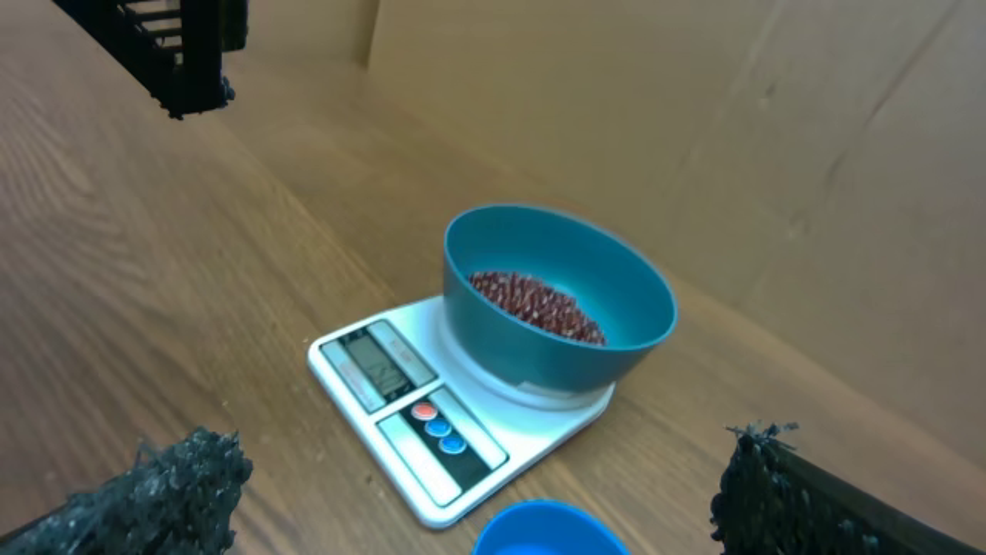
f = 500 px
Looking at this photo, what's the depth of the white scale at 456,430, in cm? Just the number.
31.3
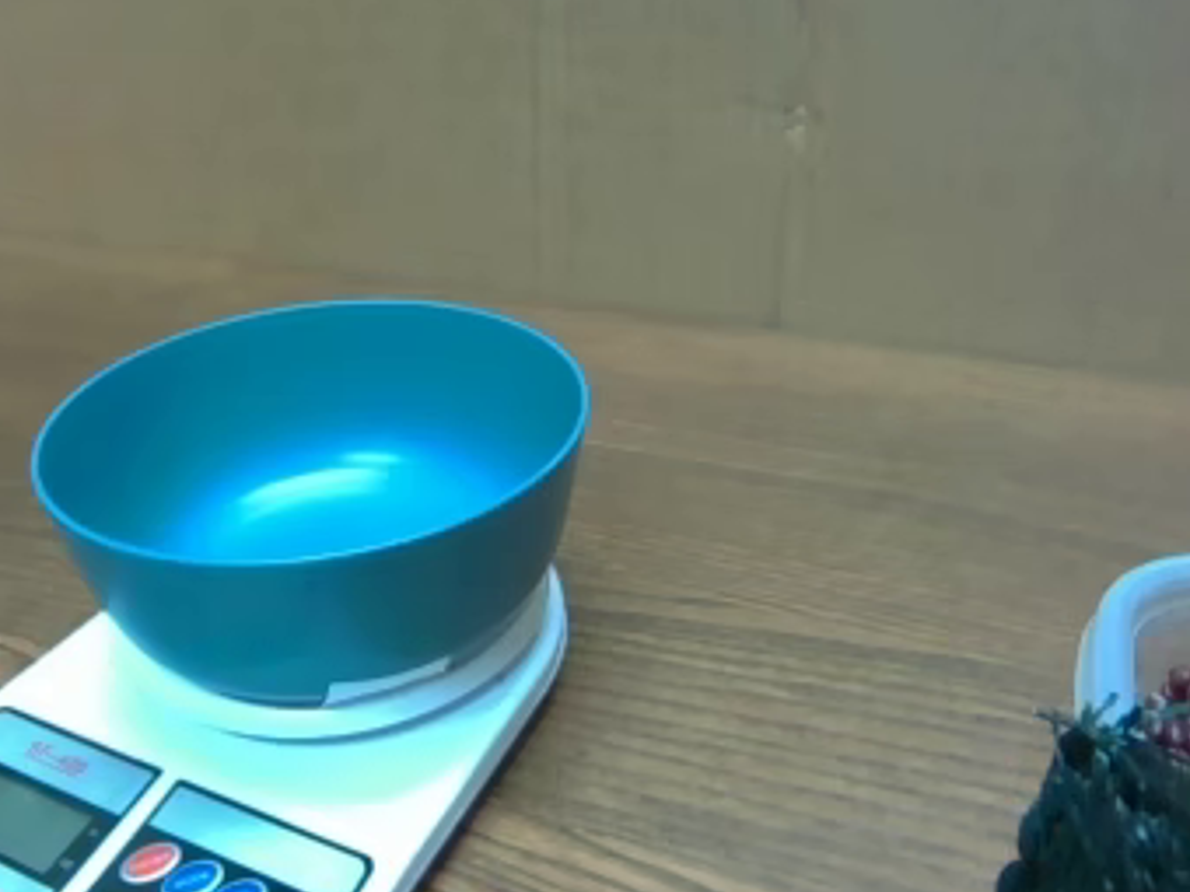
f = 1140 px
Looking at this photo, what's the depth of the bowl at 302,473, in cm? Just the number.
42.0
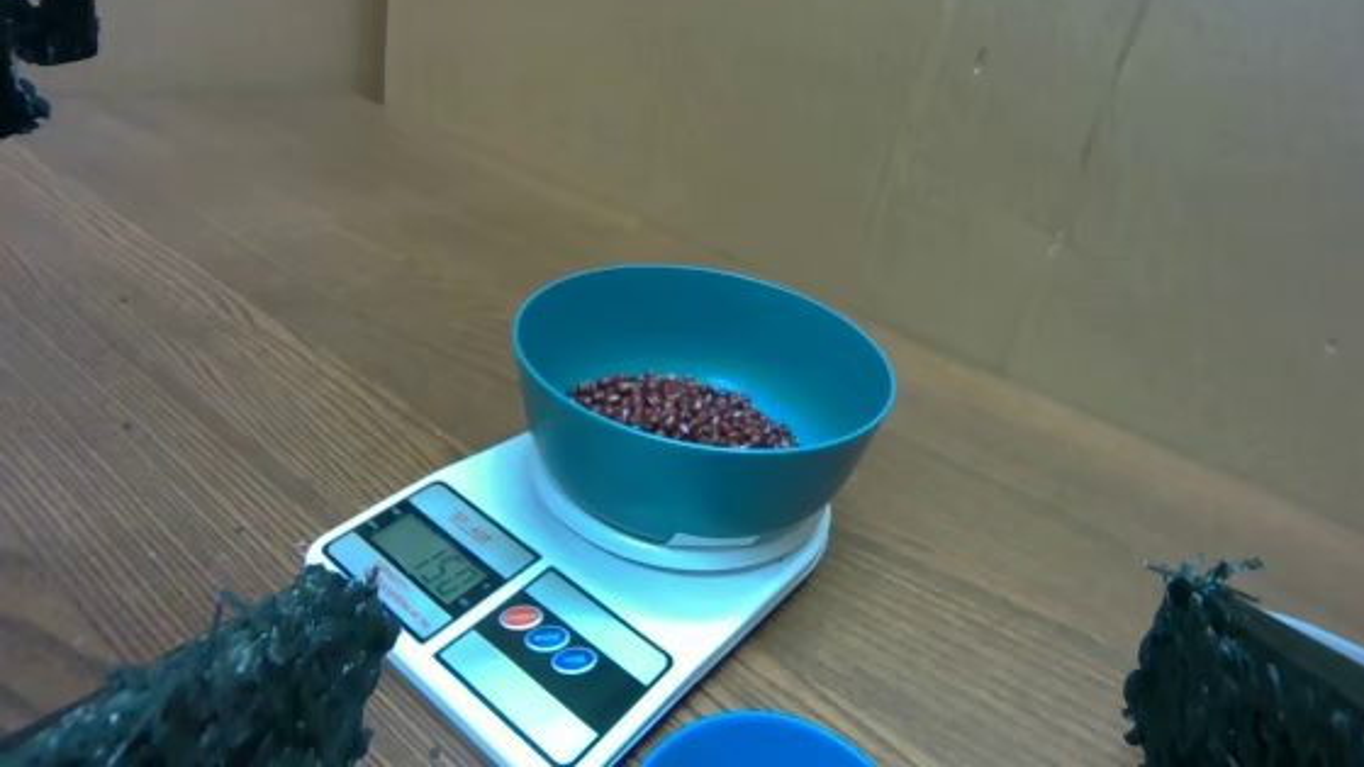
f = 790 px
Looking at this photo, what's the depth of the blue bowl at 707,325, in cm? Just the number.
42.8
